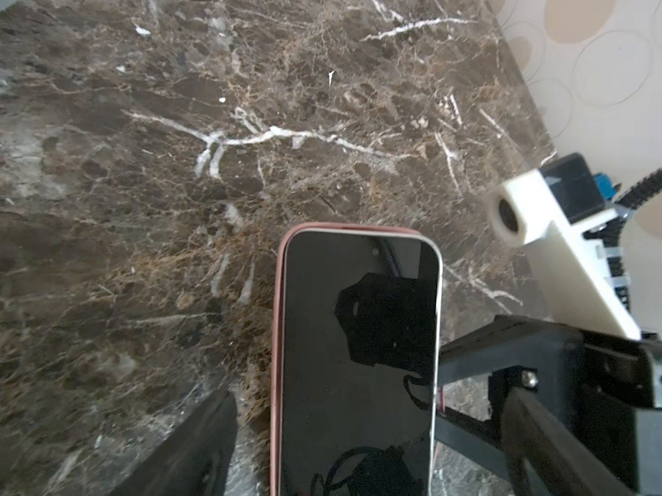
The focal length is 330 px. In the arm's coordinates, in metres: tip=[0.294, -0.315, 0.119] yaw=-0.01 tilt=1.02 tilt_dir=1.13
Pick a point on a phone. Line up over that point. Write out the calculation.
Phone: at (360, 362)
Where the gripper would land: (285, 404)
Gap right in the picture: about 0.023 m
Gap up in the picture: about 0.015 m
Picture right, in the arm's axes = (cos(yaw), sin(yaw)) = (cos(-0.01), sin(-0.01)) = (1.000, -0.010)
Picture up, in the arm's axes = (-sin(yaw), cos(yaw)) = (0.010, 1.000)
Move = gap right * picture right + gap up * picture up = 0.023 * (1.000, -0.010) + 0.015 * (0.010, 1.000) = (0.023, 0.015) m
Target = tip + move = (0.294, -0.315) + (0.023, 0.015) = (0.317, -0.300) m
Length of the move = sqrt(0.023^2 + 0.015^2) = 0.027 m
Lined up already (within 0.02 m)? 0.027 >= 0.02, so no
